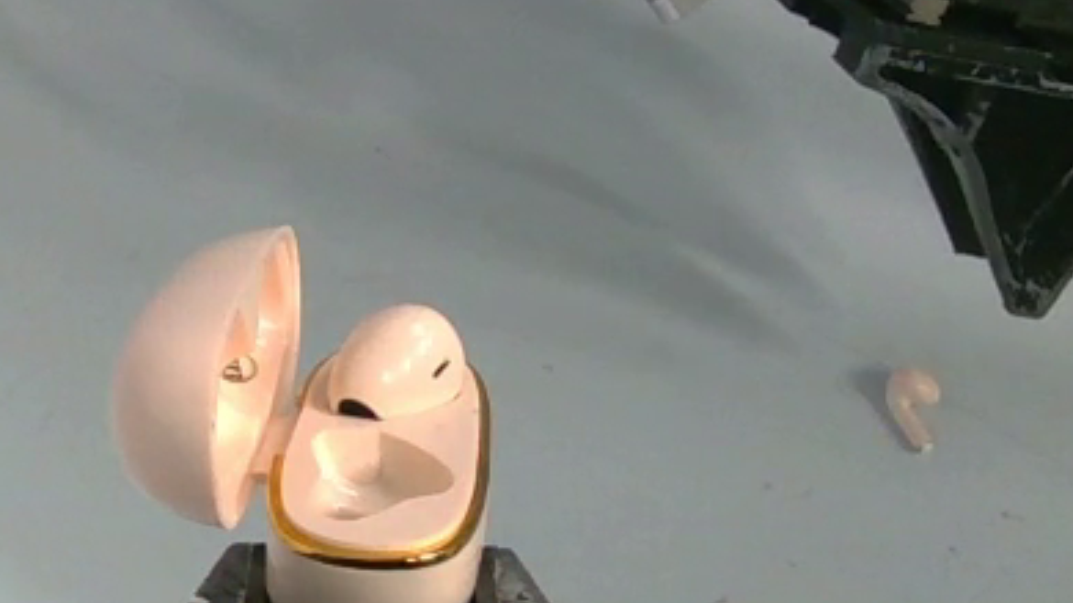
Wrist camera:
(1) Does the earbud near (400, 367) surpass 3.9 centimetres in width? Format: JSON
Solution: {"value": false}
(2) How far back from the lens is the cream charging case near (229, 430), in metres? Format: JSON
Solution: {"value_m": 0.120}
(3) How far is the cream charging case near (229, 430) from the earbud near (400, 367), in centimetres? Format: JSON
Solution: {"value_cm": 2.8}
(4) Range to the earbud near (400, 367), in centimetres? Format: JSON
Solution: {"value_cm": 14.0}
